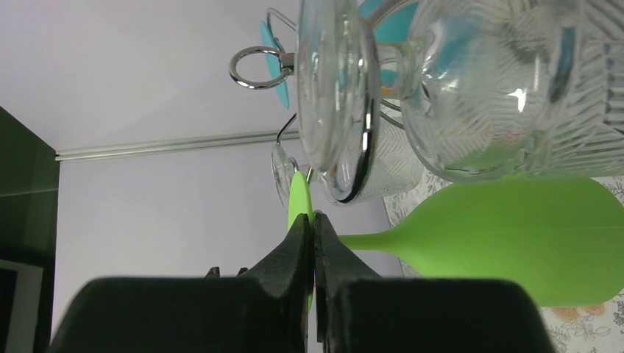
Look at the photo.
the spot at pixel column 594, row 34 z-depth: 0.06 meters
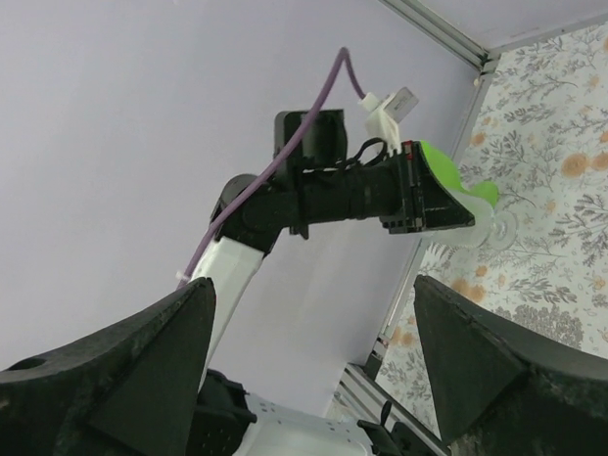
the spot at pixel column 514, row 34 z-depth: 0.80 meters
